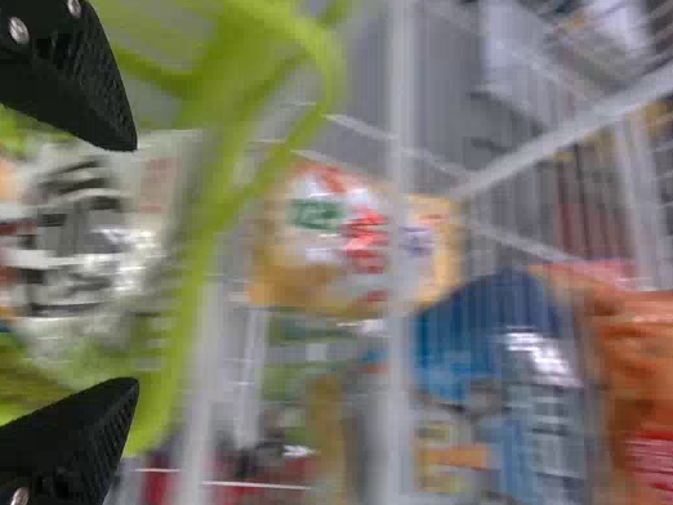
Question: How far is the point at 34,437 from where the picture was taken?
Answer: 0.125 m

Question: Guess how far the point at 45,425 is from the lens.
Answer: 0.131 m

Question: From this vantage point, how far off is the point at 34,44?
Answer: 0.110 m

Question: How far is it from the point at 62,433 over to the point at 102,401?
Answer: 0.020 m

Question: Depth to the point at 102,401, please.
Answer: 0.147 m

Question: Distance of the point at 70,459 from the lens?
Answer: 0.121 m

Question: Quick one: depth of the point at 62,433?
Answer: 0.127 m

